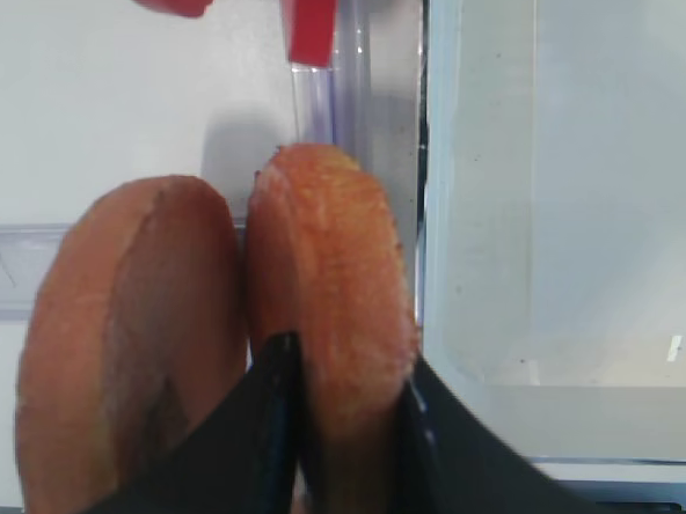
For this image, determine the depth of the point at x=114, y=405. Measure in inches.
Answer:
About 3.7 inches.
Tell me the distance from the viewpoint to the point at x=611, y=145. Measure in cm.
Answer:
Somewhere near 15.7 centimetres.
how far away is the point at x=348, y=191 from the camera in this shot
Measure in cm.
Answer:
About 9.4 centimetres.
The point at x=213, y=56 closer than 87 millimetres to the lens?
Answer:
no
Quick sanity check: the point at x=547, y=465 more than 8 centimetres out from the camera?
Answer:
yes
